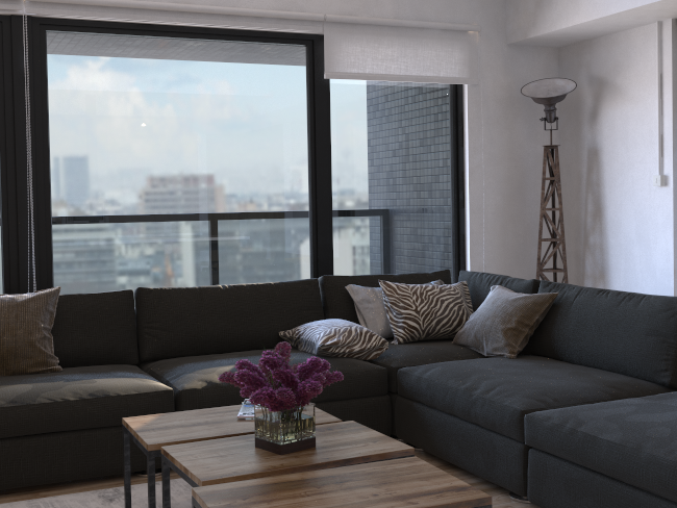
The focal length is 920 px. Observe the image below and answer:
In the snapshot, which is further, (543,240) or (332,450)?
(543,240)

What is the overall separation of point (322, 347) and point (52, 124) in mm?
1862

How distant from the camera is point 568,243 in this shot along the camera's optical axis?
5.90 m

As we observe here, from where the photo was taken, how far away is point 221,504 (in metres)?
2.25

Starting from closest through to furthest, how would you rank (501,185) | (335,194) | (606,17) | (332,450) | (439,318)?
1. (332,450)
2. (439,318)
3. (606,17)
4. (335,194)
5. (501,185)

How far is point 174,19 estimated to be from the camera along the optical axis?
487cm

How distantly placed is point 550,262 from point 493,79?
1.23 meters

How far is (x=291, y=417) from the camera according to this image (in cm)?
270

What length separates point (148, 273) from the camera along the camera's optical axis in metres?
4.97

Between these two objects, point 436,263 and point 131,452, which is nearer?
point 131,452

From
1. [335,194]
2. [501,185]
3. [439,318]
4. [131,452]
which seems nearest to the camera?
[131,452]

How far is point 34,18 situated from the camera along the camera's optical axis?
464cm

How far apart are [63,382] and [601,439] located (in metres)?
2.10

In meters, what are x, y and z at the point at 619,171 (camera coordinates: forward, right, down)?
(5.44, 1.66, -0.49)

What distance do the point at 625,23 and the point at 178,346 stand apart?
3010 millimetres

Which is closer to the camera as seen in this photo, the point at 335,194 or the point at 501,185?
the point at 335,194

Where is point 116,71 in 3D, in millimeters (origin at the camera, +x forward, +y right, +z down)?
(4854, -1173, -965)

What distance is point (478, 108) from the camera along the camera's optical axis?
18.6 ft

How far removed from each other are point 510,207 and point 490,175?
0.83 ft

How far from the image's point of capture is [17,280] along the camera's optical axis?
4.67m

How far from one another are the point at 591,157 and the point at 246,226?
2.17 m

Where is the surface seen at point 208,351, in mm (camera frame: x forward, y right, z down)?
(4463, -624, 469)

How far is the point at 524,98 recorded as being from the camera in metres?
5.82
